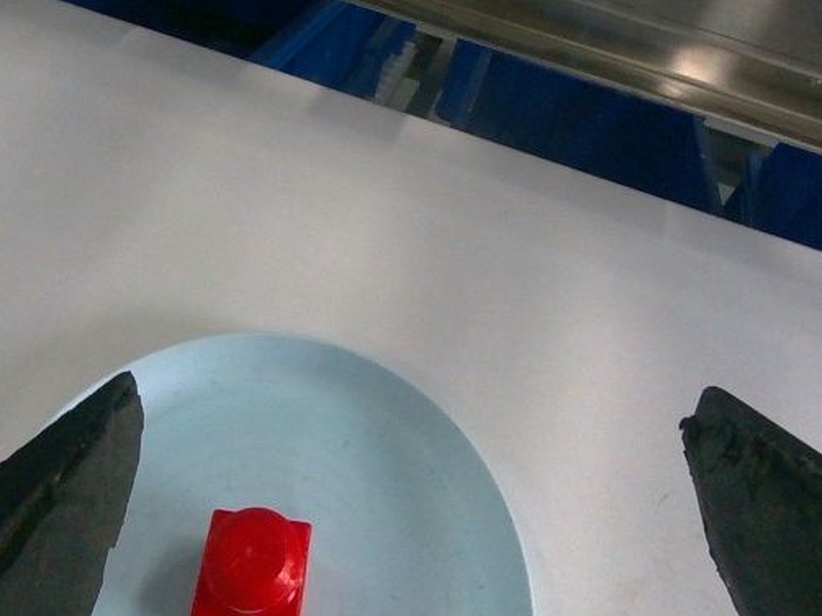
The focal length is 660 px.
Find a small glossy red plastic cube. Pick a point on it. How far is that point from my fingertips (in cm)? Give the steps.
Where the fingertips would meet: at (416, 399), depth ≈ 10.1 cm
Small glossy red plastic cube: at (256, 552), depth ≈ 19.2 cm
Forward = object depth − fingertip depth = 19.2 − 10.1 = 9.1 cm
Right of the fingertips ≈ -3.9 cm
Down from the fingertips ≈ 6.6 cm
Straight-line distance = √(forward² + right² + down²) = √(9.1² + (-3.9)² + 6.6²) = 11.9 cm
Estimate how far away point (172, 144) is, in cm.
36.1
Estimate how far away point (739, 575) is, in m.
0.09
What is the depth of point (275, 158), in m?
0.37
